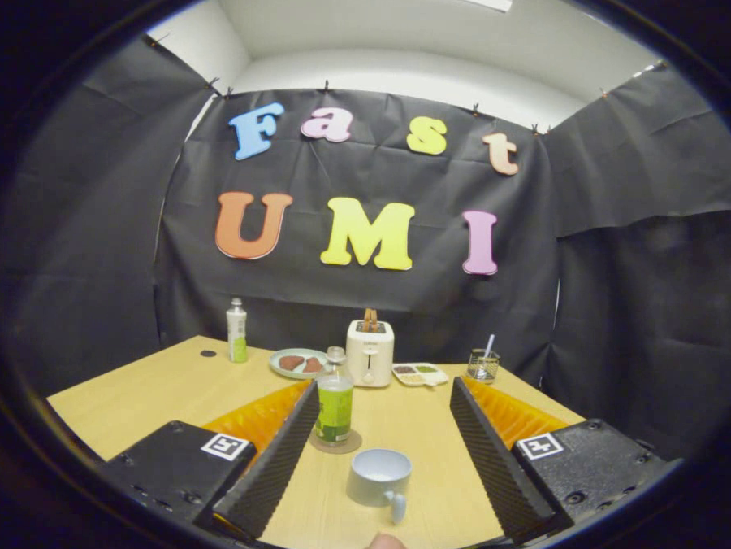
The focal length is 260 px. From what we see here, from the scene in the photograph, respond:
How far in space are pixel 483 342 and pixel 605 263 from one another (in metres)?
0.664

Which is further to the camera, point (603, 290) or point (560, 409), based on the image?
point (603, 290)

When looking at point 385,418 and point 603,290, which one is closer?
point 385,418

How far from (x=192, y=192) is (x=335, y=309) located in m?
0.871

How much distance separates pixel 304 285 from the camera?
982 millimetres

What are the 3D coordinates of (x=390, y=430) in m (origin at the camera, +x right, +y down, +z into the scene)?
(0.041, 0.354, 0.429)

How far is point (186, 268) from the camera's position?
902mm

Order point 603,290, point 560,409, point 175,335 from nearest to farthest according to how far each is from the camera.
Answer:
point 560,409 → point 603,290 → point 175,335

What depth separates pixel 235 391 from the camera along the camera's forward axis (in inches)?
20.46

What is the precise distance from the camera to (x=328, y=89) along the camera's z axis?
1009 millimetres

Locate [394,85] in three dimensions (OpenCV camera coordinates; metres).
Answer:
(0.120, -1.152, 1.026)

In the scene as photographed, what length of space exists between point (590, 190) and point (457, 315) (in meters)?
0.897

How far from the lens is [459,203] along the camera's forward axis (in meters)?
1.024

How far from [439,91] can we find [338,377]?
1.543 m

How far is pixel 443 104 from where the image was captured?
3.387 feet

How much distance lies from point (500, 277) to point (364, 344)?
0.711 m

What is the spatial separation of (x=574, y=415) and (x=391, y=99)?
1581 millimetres

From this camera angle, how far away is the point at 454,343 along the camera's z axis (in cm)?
99.6

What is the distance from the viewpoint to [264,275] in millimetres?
972

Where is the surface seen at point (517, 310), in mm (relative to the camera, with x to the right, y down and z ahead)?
(667, 181, 1005)

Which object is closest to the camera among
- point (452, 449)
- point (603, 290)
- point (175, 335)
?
point (452, 449)

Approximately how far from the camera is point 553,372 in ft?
2.994

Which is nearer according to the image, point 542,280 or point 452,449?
point 452,449
